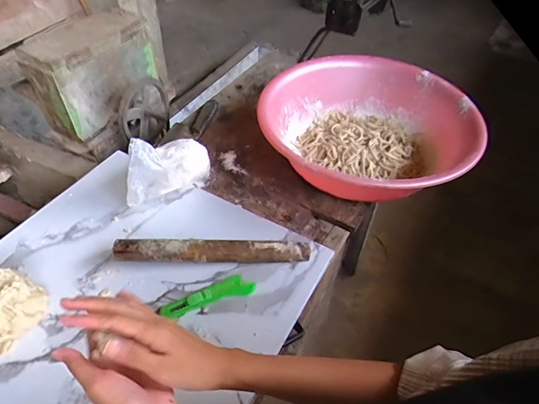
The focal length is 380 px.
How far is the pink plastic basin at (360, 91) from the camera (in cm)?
75.9
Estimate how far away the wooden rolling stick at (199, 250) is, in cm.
60.3
